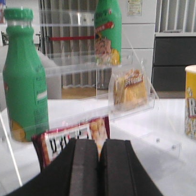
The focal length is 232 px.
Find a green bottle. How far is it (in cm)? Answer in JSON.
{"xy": [24, 85], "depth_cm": 35.5}
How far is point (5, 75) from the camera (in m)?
0.358
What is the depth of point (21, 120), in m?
0.370
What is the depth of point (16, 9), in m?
0.330
